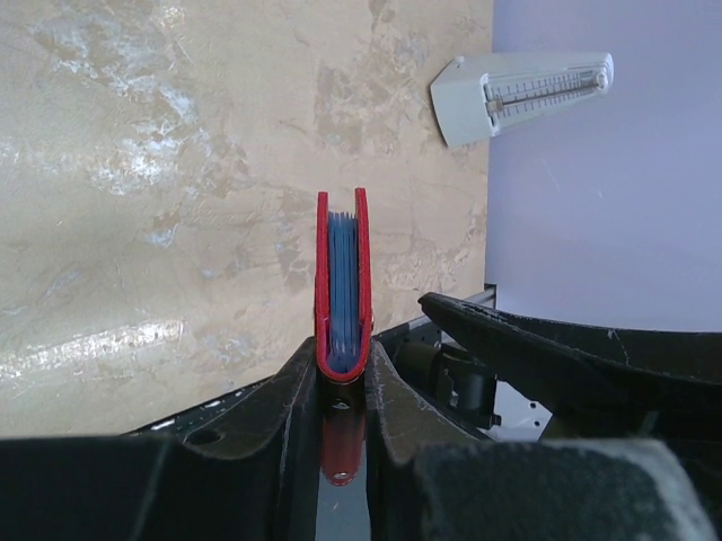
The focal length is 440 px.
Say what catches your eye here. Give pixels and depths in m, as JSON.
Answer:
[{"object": "card holder", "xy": [341, 272], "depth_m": 0.131}]

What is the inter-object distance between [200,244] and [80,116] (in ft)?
0.382

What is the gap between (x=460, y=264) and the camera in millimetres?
692

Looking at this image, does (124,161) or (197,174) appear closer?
(124,161)

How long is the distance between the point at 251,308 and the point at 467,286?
1.380 ft

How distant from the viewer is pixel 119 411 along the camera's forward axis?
314 mm

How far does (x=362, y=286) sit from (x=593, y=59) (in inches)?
19.87

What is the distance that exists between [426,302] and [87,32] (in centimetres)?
27.5

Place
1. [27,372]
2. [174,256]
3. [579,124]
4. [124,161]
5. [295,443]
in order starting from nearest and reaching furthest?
[295,443]
[27,372]
[124,161]
[174,256]
[579,124]

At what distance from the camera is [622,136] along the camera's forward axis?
621 mm

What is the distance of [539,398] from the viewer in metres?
0.183

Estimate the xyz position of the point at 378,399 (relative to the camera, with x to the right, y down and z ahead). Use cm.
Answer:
(0.2, 2.6, 9.0)

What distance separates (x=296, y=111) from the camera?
0.408 m

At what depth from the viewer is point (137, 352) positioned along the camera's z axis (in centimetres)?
31.9

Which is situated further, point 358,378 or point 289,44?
point 289,44

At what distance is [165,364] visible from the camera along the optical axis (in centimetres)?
33.7

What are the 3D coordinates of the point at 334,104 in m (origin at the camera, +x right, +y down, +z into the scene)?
(-0.034, -0.172, 0.445)

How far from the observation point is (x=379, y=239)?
1.726 feet
